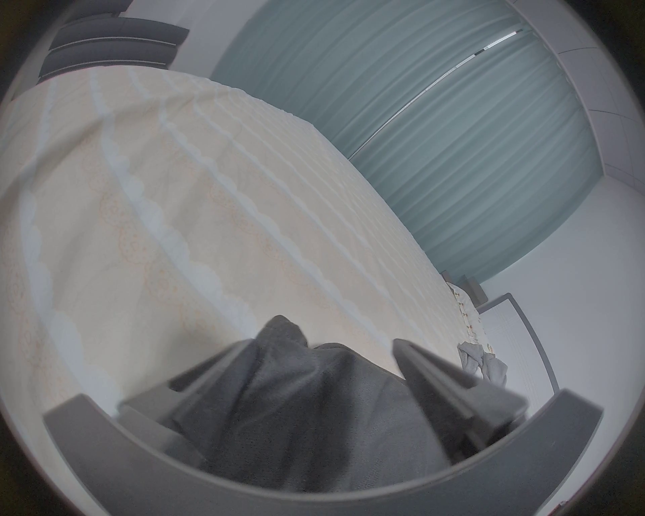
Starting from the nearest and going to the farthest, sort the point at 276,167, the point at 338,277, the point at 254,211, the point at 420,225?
1. the point at 254,211
2. the point at 338,277
3. the point at 276,167
4. the point at 420,225

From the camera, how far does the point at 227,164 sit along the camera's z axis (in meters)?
0.151

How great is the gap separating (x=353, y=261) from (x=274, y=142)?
25.5 cm

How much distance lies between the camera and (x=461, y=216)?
3.726 feet

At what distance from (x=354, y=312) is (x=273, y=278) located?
0.086 m

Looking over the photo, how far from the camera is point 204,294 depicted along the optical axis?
8.1 cm

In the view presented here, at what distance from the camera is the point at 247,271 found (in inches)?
4.23

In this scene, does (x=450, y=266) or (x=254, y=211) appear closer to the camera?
(x=254, y=211)

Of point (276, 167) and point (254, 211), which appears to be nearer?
point (254, 211)

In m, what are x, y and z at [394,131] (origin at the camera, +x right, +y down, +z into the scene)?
(0.508, -0.878, 1.000)

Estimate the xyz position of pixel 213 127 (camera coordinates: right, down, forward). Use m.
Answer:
(-0.139, -0.168, 0.169)

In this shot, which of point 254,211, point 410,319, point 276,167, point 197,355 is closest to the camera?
point 197,355

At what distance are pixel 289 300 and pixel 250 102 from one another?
536 mm

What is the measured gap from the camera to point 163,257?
73 millimetres

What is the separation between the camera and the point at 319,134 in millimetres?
820

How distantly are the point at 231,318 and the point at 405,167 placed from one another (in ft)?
4.570

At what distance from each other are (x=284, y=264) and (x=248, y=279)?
3.5 cm

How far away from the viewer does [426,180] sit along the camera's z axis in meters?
1.100

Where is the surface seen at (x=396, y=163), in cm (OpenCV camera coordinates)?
(54.1, -68.4, 110.9)

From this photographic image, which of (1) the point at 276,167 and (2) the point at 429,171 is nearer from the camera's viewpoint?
(1) the point at 276,167

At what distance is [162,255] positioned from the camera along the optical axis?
7.3cm

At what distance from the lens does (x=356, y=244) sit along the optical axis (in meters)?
0.257

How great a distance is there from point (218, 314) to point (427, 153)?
144.9 cm
